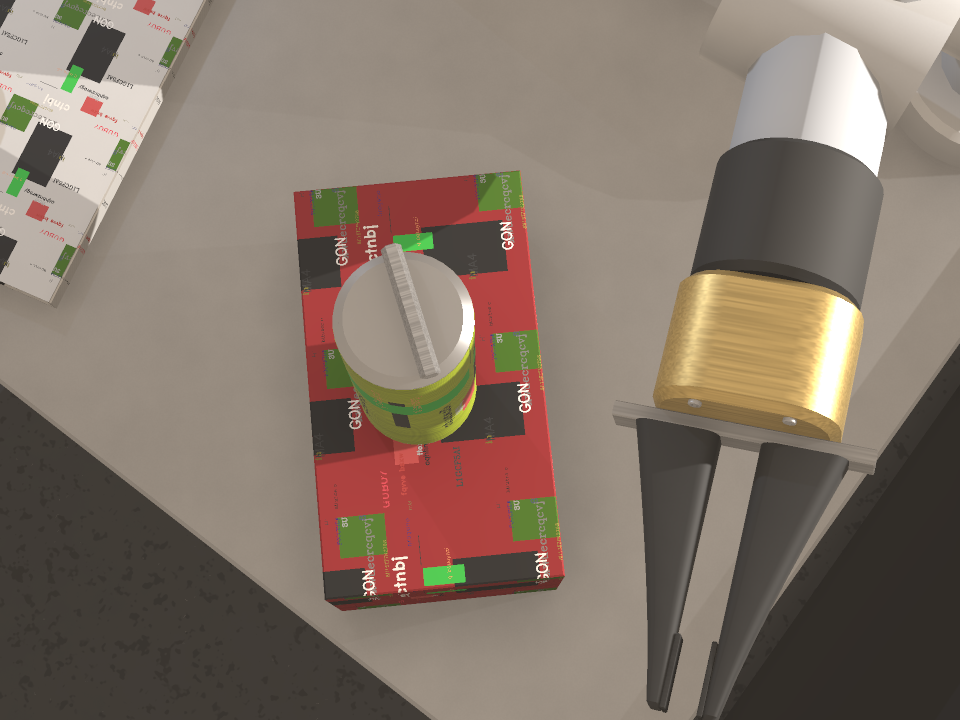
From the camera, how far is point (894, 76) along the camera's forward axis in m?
0.591

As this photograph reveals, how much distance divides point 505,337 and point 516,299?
0.061ft

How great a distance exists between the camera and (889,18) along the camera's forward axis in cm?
58.8

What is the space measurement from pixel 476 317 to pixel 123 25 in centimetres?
27.0

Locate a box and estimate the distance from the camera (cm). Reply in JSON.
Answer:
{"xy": [463, 481], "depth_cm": 70.0}

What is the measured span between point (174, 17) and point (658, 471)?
0.413m

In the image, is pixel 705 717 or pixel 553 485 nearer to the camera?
pixel 705 717

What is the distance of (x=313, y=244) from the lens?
724 millimetres

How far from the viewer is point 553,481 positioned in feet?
2.297

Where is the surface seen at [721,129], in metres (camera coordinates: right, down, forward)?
(0.128, -0.122, 0.828)

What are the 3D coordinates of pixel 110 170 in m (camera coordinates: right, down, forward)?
(-0.192, -0.099, 0.812)

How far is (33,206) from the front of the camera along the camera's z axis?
80.8cm

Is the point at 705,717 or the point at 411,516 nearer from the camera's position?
the point at 705,717

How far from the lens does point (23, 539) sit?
1538mm

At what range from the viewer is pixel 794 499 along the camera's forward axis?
0.553 metres

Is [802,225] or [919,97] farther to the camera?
[919,97]

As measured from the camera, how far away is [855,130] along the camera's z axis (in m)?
0.585

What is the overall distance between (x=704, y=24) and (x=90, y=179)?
1.103 feet
